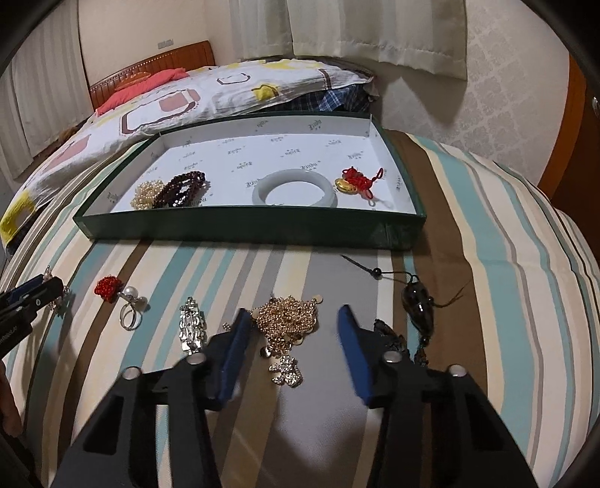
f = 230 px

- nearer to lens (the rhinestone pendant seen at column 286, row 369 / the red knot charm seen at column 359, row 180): rhinestone pendant
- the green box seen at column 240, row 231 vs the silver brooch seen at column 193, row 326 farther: green box
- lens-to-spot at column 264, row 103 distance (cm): 58.3
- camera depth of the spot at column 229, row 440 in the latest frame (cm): 8.5
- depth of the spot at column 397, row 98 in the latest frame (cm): 65.5
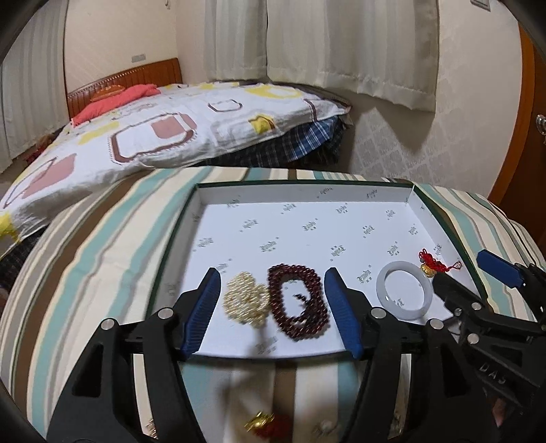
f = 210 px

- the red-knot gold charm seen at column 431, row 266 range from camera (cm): 19.2
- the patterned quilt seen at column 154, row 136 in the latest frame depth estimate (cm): 48.4
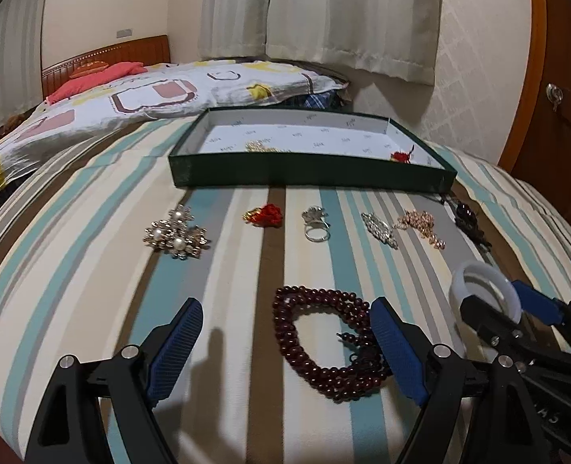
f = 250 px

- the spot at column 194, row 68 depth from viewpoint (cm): 102.7
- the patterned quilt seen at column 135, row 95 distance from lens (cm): 54.6
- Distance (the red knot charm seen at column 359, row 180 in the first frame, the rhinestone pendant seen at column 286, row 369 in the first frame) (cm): 16.3
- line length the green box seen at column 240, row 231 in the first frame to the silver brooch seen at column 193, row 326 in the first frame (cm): 7.1
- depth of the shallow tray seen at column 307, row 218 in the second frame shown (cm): 26.5
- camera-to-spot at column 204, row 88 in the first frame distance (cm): 56.9
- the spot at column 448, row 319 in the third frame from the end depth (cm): 11.6
